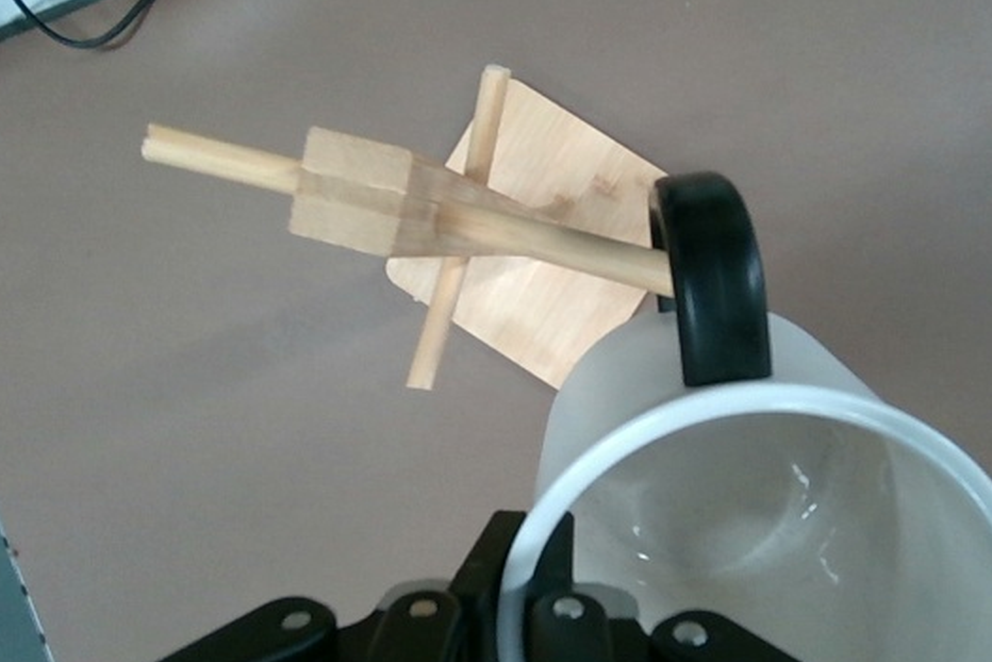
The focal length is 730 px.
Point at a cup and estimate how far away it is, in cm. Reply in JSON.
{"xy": [738, 481], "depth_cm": 20.7}
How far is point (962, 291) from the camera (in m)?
0.481
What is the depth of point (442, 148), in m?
0.504
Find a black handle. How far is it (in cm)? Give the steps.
Position in the image: (696, 210)
Edges: (698, 174), (721, 381)
Size in the image = √((721 - 698)² + (381 - 174)²) = 208 px
True size ≈ 3.9 cm
Distance from the camera = focal length · true size / size in the image = 730 · 3.9 / 208 = 13.7 cm
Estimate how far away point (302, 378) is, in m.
0.523
